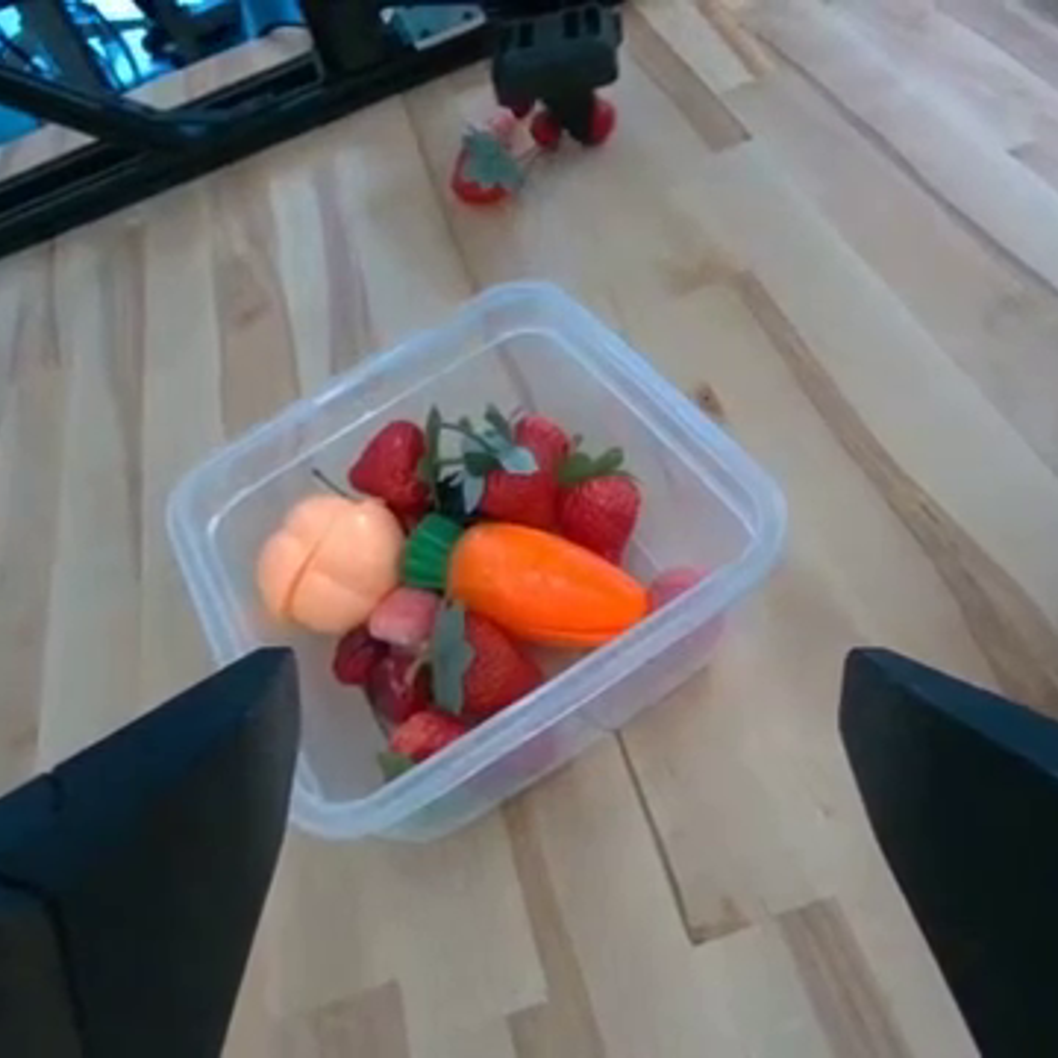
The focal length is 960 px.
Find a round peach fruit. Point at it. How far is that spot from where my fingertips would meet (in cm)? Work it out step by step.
Where the fingertips would meet: at (601, 691), depth ~ 10.9 cm
Round peach fruit: at (330, 553), depth ~ 34.1 cm
Ahead = object depth - fingertip depth = 34.1 - 10.9 = 23.2 cm
Right of the fingertips ~ -7.4 cm
Down from the fingertips ~ -1.0 cm
Total distance = sqrt(ahead**2 + right**2 + down**2) = sqrt(23.2**2 + (-7.4)**2 + (-1.0)**2) = 24.4 cm
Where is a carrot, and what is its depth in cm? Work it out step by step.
Position in the image: (515, 571)
Edge pixels: (503, 627), (548, 534)
Apparent size = sqrt((548 - 503)**2 + (627 - 534)**2) = 103 px
Actual size ~ 3.5 cm
Depth = focal length * actual size / apparent size = 960 * 3.5 / 103 = 32.6 cm
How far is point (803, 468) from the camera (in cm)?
36.2
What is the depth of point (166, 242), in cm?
60.3
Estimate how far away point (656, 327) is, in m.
0.43
